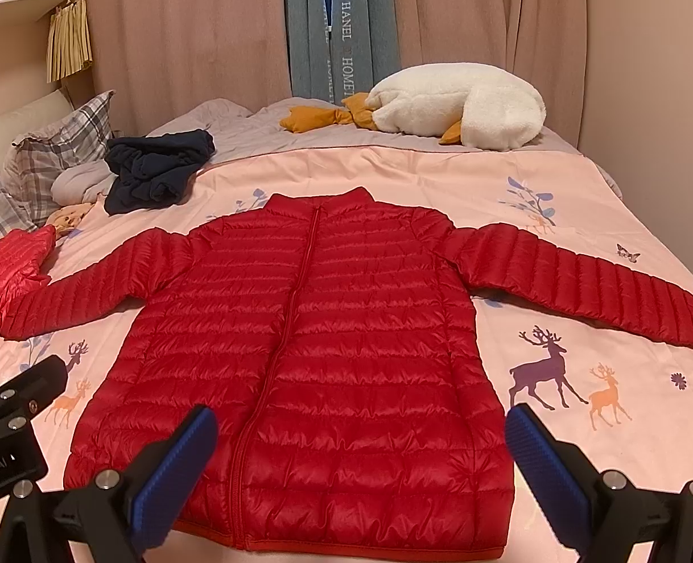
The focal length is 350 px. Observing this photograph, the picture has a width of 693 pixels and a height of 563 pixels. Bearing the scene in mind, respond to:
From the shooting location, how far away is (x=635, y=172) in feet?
3.09

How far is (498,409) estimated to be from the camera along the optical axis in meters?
0.26

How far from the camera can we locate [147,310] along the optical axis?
41.7cm

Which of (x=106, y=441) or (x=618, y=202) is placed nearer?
(x=106, y=441)

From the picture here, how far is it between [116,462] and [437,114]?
3.083 ft

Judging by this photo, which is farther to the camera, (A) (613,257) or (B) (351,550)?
(A) (613,257)

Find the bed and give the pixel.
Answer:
[645,457]

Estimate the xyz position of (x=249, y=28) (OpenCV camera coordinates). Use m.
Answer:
(-0.420, -1.083, 1.163)

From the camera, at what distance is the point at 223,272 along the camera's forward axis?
1.535 ft

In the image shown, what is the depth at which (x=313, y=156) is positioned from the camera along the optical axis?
2.531 feet

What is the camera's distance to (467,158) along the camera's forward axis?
0.75m

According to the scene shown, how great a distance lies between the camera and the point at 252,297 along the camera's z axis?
409 millimetres

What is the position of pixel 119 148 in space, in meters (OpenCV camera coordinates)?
(-0.604, -0.365, 0.742)

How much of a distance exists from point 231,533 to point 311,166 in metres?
0.73

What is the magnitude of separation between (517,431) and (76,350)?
1.756ft

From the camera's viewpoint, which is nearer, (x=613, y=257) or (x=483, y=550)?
(x=483, y=550)

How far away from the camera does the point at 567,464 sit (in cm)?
6.8

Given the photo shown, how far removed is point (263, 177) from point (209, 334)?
52.7 centimetres
